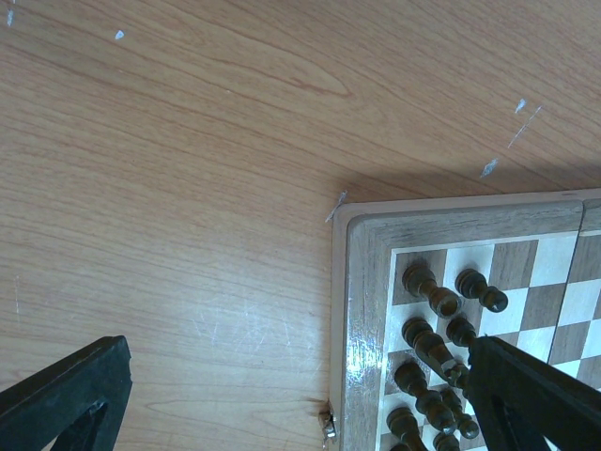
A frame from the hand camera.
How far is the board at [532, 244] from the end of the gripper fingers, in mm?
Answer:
That's about 178 mm.
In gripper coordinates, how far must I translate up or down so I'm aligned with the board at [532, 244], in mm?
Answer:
Move the gripper 25 mm down.
